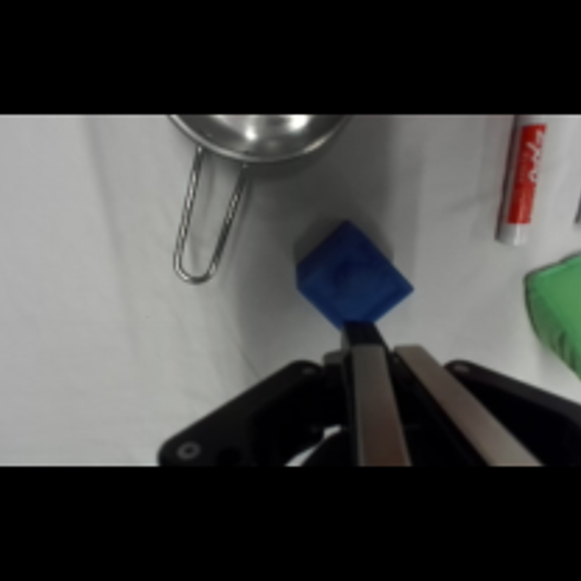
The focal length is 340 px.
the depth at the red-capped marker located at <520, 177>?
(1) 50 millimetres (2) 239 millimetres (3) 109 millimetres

2

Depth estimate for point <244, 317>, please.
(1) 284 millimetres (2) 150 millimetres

1

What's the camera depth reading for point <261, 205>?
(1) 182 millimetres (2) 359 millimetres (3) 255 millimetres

3

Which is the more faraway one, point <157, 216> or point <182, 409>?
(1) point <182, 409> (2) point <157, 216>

1

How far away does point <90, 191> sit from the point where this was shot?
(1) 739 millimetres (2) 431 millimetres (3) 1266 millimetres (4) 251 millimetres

4

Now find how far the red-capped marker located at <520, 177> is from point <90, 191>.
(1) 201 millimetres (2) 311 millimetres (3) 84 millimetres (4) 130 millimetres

2

